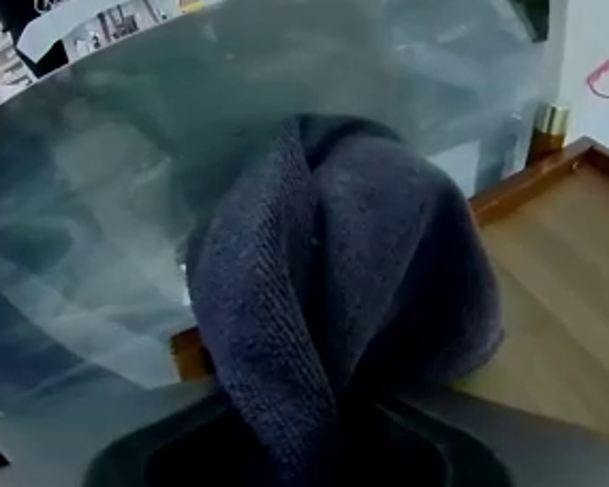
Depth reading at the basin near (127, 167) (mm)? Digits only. 129
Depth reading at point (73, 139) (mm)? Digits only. 114
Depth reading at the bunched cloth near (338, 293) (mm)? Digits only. 88
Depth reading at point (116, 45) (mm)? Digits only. 100
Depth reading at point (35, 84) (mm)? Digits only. 95
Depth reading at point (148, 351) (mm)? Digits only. 202
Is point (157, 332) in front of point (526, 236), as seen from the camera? No
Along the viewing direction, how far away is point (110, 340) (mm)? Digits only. 184
